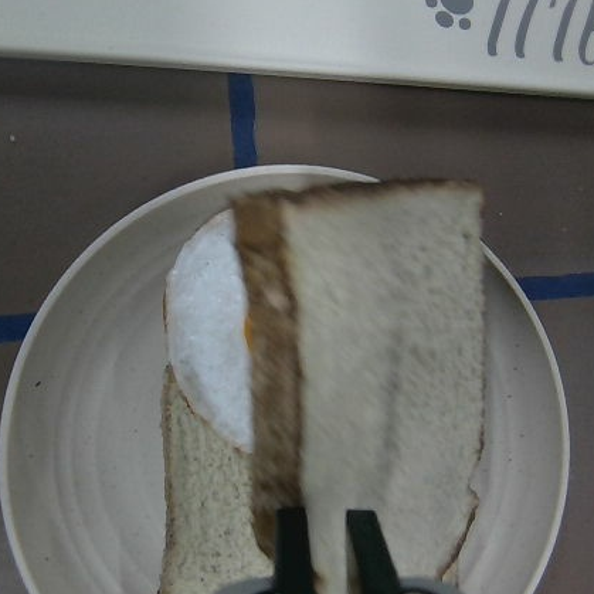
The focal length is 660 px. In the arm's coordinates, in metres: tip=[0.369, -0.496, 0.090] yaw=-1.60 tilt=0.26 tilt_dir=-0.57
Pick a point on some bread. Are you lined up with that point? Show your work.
Bread: pixel (365, 271)
Spot straight below the gripper: (322, 545)
Gap right in the image ≈ 0.012 m
Gap up in the image ≈ 0.068 m
Image right, in the arm's axes = (cos(yaw), sin(yaw)) = (cos(-1.60), sin(-1.60)) = (-0.029, -1.000)
Image up, in the arm's axes = (-sin(yaw), cos(yaw)) = (1.000, -0.029)
Move = gap right × image right + gap up × image up = 0.012 × (-0.029, -1.000) + 0.068 × (1.000, -0.029) = (0.068, -0.014) m
New position = tip + move = (0.369, -0.496) + (0.068, -0.014) = (0.437, -0.510) m
Distance to move = √(0.068² + (-0.014)²) = 0.069 m
Lined up (within 0.02 m)? 0.069 ≥ 0.02, so no
